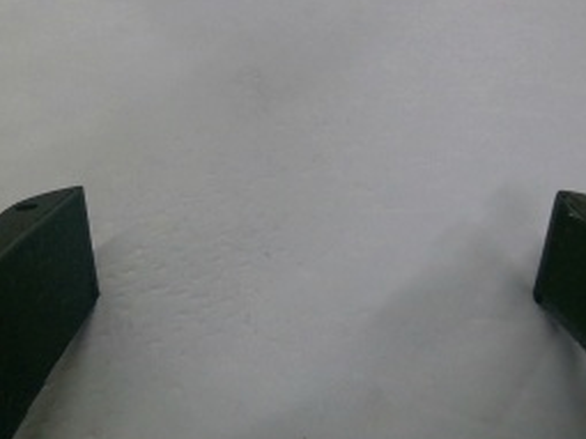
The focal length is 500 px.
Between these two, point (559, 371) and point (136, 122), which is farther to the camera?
point (136, 122)

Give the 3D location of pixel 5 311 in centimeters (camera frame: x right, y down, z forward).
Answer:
(-3.8, 1.2, 6.5)

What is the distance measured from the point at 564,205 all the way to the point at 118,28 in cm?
11.1

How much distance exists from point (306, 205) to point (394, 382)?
0.040m

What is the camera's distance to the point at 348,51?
5.06 inches

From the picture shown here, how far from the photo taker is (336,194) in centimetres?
11.0

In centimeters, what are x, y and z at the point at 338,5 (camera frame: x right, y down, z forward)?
(1.2, -5.8, 13.5)

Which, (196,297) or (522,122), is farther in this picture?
(522,122)

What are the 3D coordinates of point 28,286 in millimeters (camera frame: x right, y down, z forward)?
(-38, 10, 70)

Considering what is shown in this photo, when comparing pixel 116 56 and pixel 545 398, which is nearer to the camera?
pixel 545 398

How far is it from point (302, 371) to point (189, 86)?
0.072m

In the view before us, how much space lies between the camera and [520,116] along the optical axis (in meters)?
0.122

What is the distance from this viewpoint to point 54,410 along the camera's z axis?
8.9 centimetres

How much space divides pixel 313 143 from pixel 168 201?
3.5 cm

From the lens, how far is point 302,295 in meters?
0.100

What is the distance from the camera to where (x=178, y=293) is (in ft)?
0.326

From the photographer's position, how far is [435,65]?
0.420 ft

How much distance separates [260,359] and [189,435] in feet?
0.060

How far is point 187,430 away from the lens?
88mm

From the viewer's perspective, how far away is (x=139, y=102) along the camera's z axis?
4.68 inches

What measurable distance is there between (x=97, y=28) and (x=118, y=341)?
82 millimetres
